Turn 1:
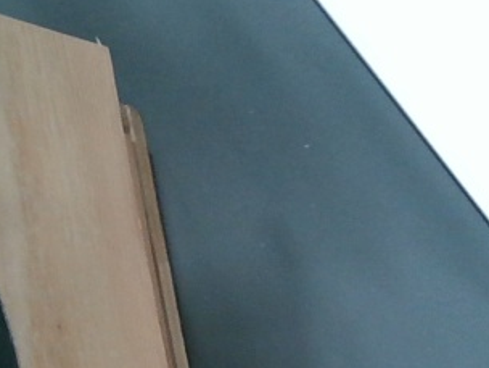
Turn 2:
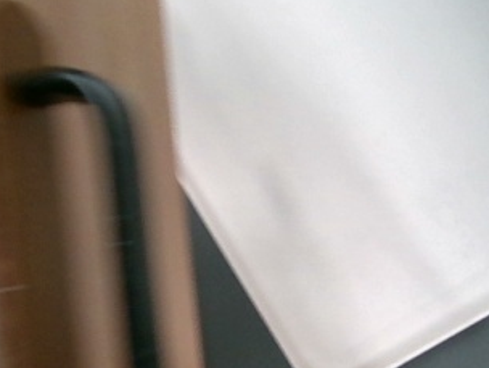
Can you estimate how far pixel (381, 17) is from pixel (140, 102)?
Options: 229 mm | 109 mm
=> 229 mm
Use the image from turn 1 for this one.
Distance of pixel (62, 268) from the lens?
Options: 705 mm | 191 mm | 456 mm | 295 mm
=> 191 mm
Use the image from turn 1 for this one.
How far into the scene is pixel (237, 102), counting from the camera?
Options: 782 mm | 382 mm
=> 382 mm
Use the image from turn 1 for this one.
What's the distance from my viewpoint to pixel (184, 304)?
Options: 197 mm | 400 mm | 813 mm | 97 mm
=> 400 mm
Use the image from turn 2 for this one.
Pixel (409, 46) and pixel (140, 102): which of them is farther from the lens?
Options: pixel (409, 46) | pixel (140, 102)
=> pixel (409, 46)
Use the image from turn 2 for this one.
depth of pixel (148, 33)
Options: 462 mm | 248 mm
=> 248 mm
